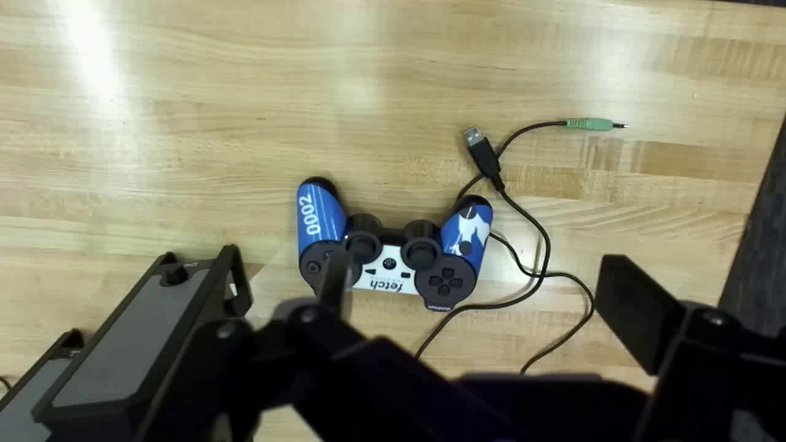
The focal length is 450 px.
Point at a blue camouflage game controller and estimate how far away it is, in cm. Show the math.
Location: (421, 258)
Edges: (298, 234), (482, 256)
Apparent span = √((482 − 298)² + (256 − 234)²) = 185 px
True span ≈ 13.9 cm
Distance = focal length × true span / apparent span = 450 × 13.9 / 185 = 33.8 cm
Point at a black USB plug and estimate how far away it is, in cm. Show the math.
Location: (476, 142)
Edges: (470, 128), (501, 190)
Apparent span = √((501 − 470)² + (190 − 128)²) = 69 px
True span ≈ 5.5 cm
Distance = focal length × true span / apparent span = 450 × 5.5 / 69 = 35.9 cm
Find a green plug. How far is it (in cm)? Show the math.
Location: (579, 123)
Edges: (566, 124), (624, 124)
Apparent span = 624 − 566 = 58 px
True span ≈ 4.7 cm
Distance = focal length × true span / apparent span = 450 × 4.7 / 58 = 36.5 cm
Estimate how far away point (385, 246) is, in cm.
33.1
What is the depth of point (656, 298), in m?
0.126
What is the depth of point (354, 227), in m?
0.334
